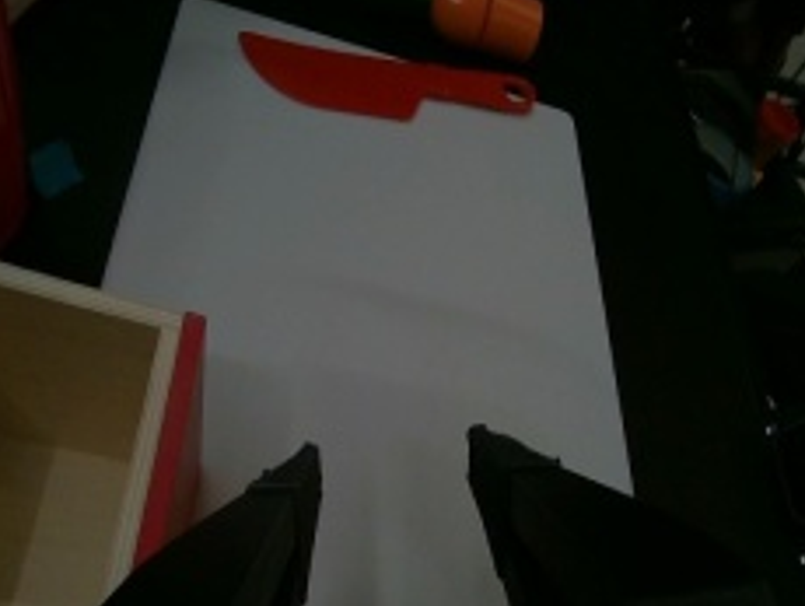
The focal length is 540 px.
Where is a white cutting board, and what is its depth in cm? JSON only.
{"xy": [372, 292], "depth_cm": 27.3}
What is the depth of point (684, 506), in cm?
27.2
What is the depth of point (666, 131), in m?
0.392
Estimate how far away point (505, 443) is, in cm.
13.2
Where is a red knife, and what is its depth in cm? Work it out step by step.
Location: (316, 75)
Edge pixels: (252, 64), (529, 109)
Apparent span = √((529 − 252)² + (109 − 64)²) = 281 px
Actual span ≈ 17.6 cm
Depth = focal length × actual span / apparent span = 540 × 17.6 / 281 = 33.8 cm
